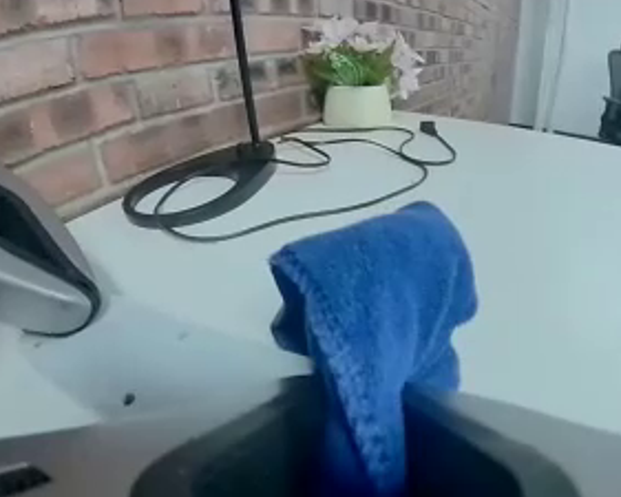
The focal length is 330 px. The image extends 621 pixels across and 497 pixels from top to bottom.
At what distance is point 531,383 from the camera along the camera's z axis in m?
0.14

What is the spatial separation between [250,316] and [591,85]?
3.75 meters

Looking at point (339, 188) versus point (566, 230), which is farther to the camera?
point (339, 188)

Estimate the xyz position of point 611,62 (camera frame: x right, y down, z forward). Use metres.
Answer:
(2.171, -1.336, 1.594)

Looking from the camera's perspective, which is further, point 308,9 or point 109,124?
point 308,9

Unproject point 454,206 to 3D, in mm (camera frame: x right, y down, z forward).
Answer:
(138, -39, 298)

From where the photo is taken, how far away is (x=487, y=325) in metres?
0.18

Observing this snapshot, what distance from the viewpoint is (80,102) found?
1.018ft

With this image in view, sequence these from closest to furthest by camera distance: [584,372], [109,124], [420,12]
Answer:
[584,372] < [109,124] < [420,12]

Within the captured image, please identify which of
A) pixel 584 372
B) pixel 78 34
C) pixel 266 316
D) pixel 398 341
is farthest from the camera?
pixel 78 34

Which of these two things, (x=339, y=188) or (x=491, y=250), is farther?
(x=339, y=188)

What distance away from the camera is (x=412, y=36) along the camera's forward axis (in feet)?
2.72

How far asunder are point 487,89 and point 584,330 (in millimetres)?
2225

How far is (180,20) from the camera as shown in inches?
14.06

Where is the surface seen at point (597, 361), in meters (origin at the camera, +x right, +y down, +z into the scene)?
(0.153, 0.067, 0.139)

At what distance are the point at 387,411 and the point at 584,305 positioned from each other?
0.17 meters

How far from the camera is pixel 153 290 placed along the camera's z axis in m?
0.23

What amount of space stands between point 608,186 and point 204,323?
0.46m

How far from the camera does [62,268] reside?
0.15 metres

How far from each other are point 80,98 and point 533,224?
0.48 meters

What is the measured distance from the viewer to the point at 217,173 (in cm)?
40.2

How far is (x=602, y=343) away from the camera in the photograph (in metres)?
0.15

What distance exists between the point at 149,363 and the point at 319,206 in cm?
20.2
